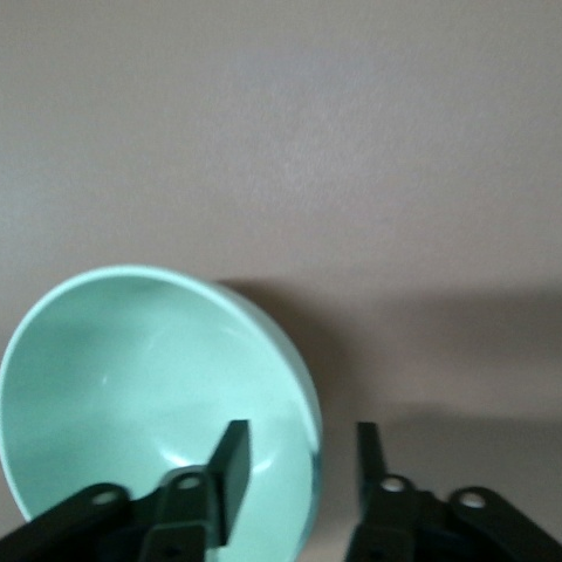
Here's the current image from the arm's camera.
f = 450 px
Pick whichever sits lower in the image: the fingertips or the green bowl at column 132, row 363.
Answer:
the fingertips
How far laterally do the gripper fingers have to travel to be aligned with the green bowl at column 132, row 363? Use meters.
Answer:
0.082 m left
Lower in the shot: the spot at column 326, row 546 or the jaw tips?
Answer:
the spot at column 326, row 546
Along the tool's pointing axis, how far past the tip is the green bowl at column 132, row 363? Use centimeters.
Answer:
approx. 4.7 cm
